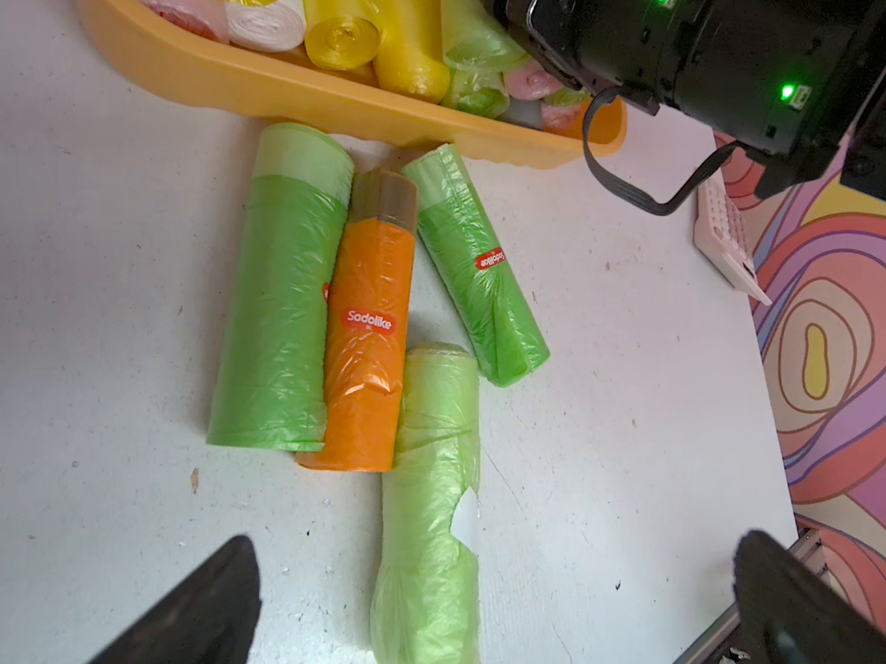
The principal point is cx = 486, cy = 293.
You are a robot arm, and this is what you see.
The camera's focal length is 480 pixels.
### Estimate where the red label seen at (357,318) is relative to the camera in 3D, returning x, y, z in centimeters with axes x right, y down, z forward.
(-6.6, 1.2, 23.7)

